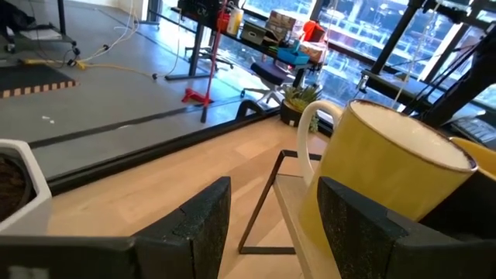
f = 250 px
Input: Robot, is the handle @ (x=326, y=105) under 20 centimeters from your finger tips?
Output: yes
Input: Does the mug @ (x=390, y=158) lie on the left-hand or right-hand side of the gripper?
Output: From what I can see, right.
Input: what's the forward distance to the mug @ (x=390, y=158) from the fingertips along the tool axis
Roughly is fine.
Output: Around 4 centimeters to go.
